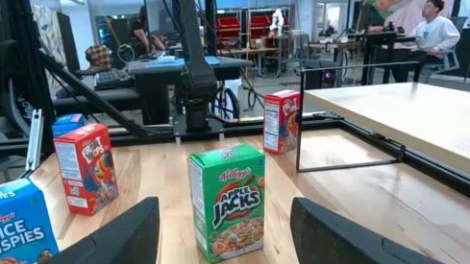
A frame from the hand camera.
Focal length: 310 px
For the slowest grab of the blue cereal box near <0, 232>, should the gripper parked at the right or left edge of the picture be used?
right
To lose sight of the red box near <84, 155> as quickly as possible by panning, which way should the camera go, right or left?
right
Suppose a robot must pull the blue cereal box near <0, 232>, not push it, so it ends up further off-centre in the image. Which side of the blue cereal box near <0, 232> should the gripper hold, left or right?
left
